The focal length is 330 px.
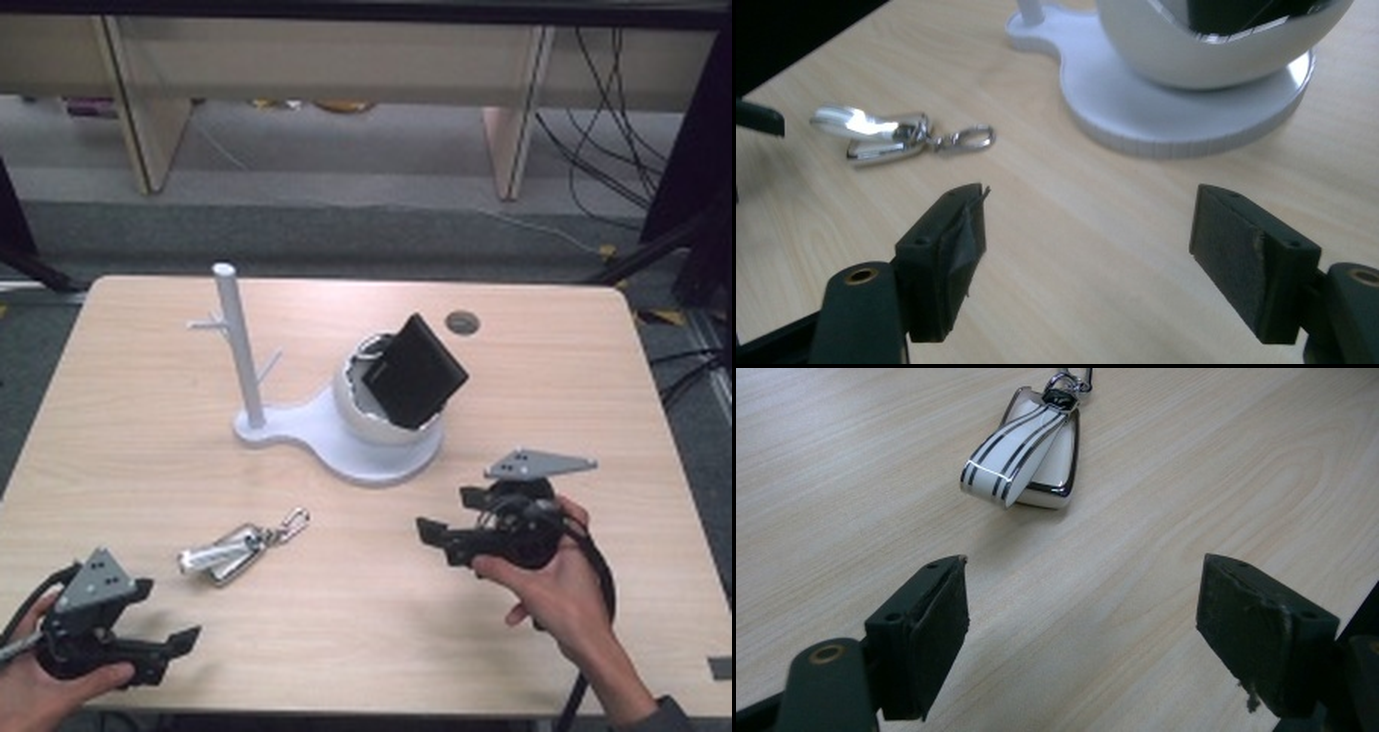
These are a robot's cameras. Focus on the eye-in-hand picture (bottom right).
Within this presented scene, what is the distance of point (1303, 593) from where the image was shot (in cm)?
14.6

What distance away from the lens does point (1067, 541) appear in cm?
14.6

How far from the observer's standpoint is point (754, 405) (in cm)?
16.4

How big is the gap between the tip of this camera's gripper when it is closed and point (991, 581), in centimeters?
4.2

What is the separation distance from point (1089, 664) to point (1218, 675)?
0.050m

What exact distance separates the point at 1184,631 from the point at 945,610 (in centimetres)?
9.5

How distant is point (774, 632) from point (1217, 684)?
0.160m

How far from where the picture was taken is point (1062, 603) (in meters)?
0.131

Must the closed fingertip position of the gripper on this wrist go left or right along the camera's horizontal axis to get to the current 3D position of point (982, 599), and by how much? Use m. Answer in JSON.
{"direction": "left", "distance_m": 0.039}

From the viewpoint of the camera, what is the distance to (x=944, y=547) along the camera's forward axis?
13.8 cm

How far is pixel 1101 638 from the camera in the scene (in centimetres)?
12.5

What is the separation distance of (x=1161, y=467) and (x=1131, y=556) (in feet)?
0.201

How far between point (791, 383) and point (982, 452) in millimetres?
141

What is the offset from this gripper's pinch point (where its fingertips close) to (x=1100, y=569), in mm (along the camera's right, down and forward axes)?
(8, 2, 28)

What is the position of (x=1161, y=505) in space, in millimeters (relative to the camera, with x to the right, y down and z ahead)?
(52, -22, 163)

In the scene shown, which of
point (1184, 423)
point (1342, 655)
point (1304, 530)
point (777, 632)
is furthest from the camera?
point (1184, 423)

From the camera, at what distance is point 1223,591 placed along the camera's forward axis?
81 millimetres

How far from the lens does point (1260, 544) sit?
0.158 meters

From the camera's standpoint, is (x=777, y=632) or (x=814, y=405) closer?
(x=777, y=632)

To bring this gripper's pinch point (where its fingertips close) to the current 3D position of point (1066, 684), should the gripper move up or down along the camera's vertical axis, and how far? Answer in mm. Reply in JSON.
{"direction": "down", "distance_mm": 41}

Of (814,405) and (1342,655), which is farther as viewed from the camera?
(814,405)

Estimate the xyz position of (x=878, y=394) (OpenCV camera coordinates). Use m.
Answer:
(-0.097, -0.085, 0.179)

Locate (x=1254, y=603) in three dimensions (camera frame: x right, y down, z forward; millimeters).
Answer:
(43, 12, 71)

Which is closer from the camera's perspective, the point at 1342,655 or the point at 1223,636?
the point at 1342,655

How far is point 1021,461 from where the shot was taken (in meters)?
0.117

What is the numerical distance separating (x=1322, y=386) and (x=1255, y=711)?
0.249 metres

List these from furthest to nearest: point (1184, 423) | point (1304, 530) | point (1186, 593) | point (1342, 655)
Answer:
point (1184, 423)
point (1304, 530)
point (1186, 593)
point (1342, 655)
